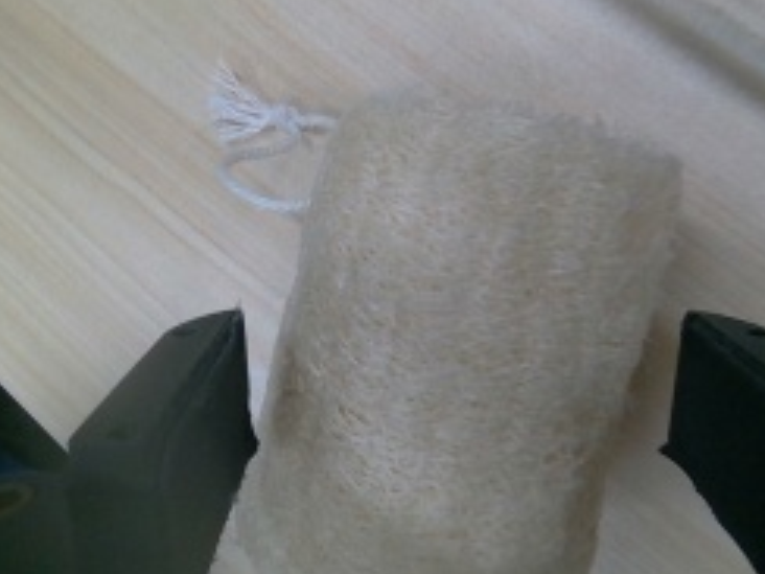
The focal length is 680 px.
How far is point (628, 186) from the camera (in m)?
0.092
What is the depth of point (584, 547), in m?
0.084
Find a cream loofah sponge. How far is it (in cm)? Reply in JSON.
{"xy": [490, 214], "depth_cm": 9.0}
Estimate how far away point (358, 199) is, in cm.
9.4
